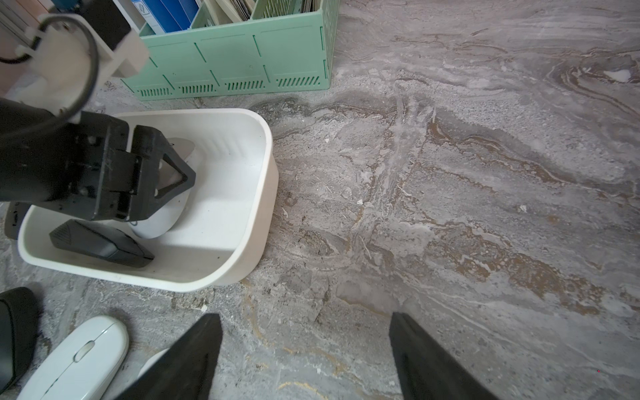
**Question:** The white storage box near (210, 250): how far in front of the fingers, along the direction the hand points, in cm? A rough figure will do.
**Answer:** The white storage box near (210, 250): 13 centimeters.

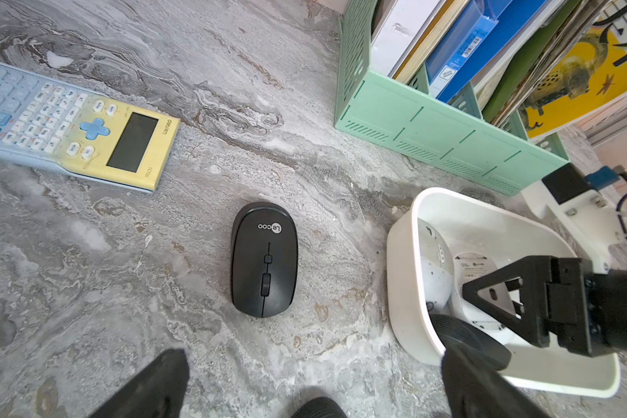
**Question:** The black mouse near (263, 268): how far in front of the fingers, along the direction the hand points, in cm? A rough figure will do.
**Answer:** The black mouse near (263, 268): 11 centimeters.

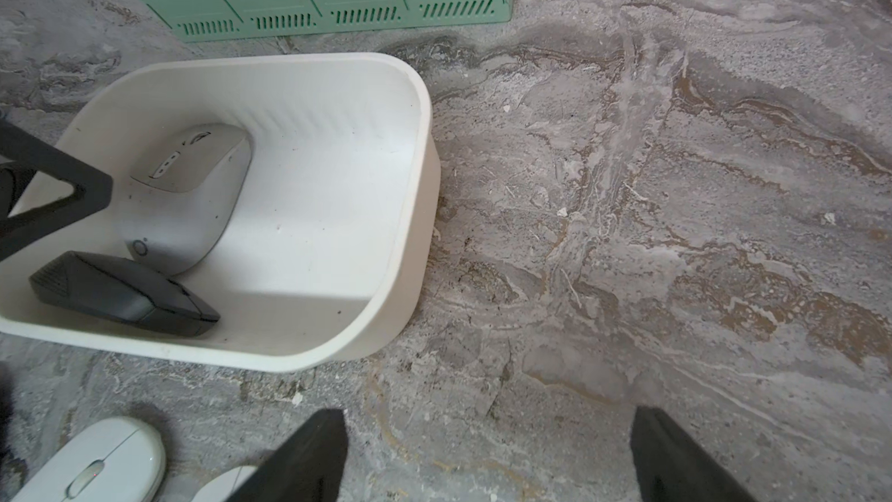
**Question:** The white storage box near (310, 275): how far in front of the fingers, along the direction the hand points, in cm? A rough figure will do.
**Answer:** The white storage box near (310, 275): 14 centimeters.

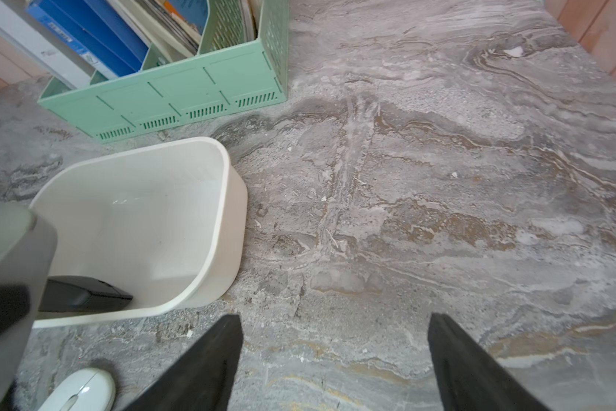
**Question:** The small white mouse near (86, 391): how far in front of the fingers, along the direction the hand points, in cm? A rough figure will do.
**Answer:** The small white mouse near (86, 391): 6 centimeters.

